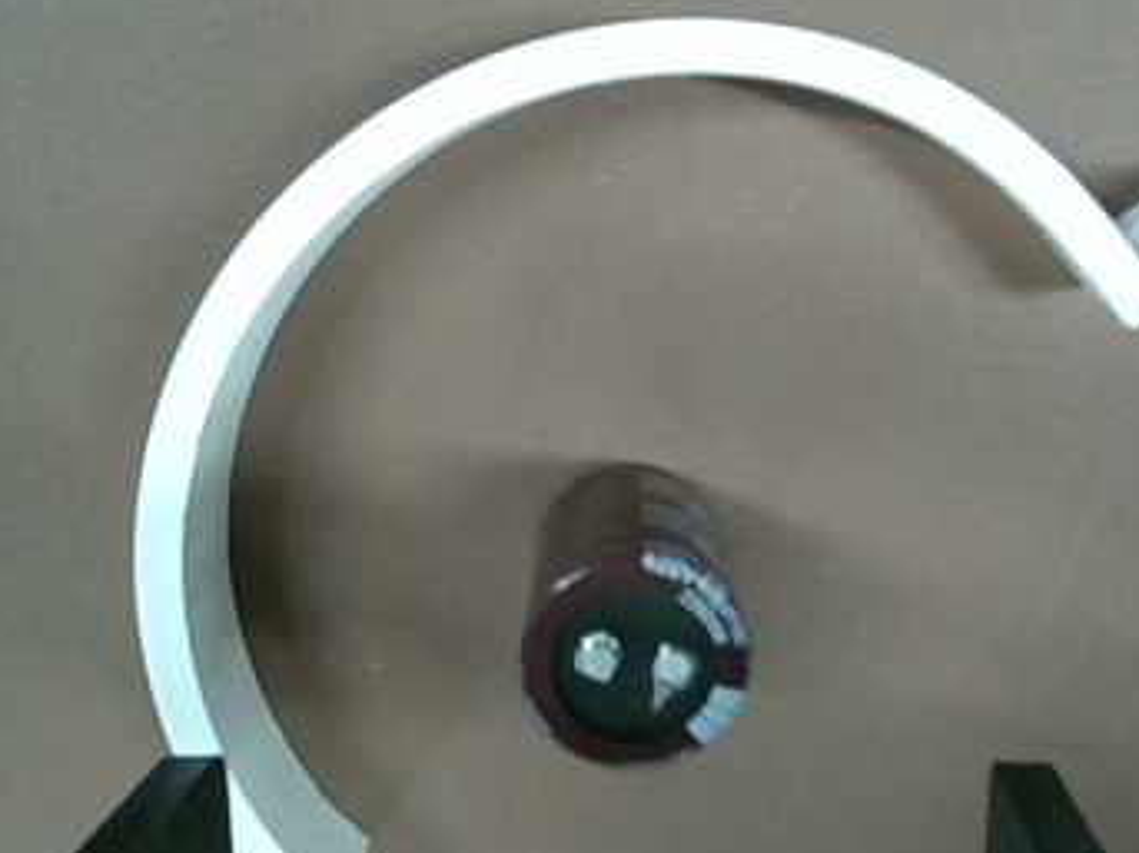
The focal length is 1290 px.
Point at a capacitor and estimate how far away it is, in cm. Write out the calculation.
Location: (642, 619)
Edges: (530, 601), (747, 632)
Size in the image = √((747 − 530)² + (632 − 601)²) = 219 px
Physical size ≈ 2.7 cm
Depth = focal length × physical size / size in the image = 1290 × 2.7 / 219 = 15.9 cm
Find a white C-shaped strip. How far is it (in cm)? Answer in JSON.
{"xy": [244, 300], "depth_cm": 17.3}
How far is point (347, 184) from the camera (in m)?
0.172
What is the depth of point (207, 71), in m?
0.189
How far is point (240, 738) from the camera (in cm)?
18.9
